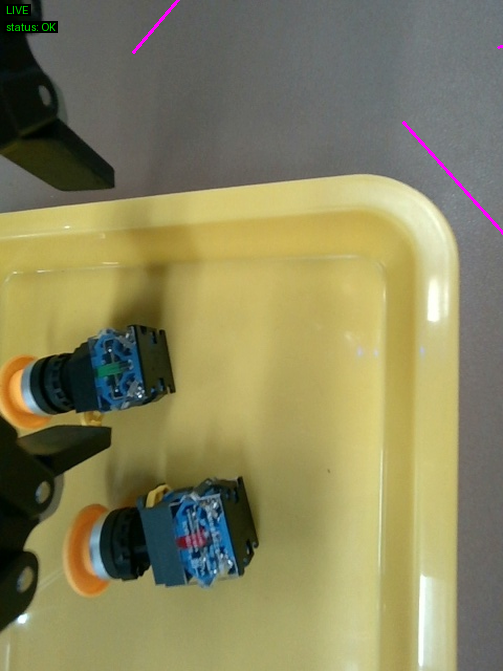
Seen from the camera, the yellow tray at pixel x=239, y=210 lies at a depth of 166 millimeters.
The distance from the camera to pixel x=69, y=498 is 219 millimeters.
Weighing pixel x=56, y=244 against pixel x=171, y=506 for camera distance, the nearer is pixel x=171, y=506.
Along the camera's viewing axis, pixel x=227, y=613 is 187 millimeters out.
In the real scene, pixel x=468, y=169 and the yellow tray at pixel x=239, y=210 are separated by 97 millimeters, point to point.
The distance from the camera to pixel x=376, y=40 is 182 millimeters.
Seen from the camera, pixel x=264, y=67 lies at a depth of 198 millimeters.
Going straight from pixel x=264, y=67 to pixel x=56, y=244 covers 136 millimeters.
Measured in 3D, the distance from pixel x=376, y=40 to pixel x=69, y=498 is 274 millimeters.
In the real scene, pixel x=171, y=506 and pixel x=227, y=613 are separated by 65 millimeters, point to point.
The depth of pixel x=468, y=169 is 168 millimeters.
